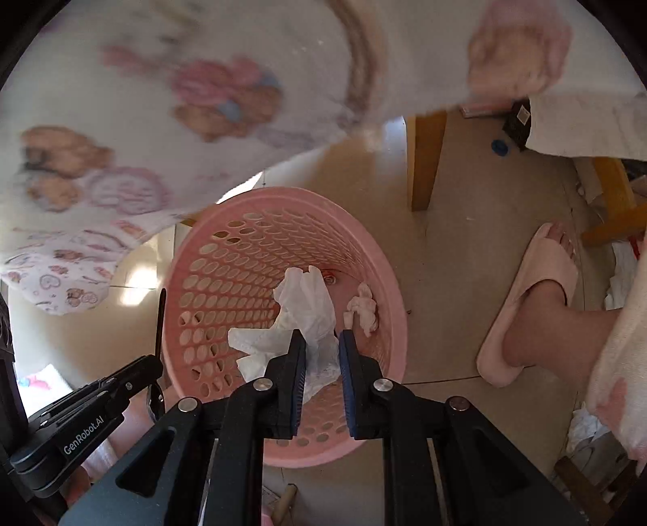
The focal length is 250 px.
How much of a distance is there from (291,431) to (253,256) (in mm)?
259

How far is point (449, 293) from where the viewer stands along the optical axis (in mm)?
338

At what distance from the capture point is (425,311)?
0.347 m

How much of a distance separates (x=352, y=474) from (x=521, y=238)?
0.504m

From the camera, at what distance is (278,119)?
43 millimetres

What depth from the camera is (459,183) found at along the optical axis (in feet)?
1.133

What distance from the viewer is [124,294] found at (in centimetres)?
36.6

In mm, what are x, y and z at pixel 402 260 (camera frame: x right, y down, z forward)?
(120, -19, 365)

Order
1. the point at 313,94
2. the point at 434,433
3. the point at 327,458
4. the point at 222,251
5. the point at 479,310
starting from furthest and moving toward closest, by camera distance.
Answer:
the point at 479,310 > the point at 222,251 > the point at 327,458 > the point at 434,433 > the point at 313,94

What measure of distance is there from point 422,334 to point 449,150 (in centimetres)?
31.3

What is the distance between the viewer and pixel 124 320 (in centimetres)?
35.7

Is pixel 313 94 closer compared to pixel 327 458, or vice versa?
pixel 313 94

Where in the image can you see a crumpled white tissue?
[307, 312]

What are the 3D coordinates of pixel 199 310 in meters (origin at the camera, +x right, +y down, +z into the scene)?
(-0.144, 0.044, 0.262)

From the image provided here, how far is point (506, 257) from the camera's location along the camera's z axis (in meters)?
0.312

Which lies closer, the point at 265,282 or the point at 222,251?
the point at 222,251

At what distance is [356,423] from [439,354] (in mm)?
329

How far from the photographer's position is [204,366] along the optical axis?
0.818 feet
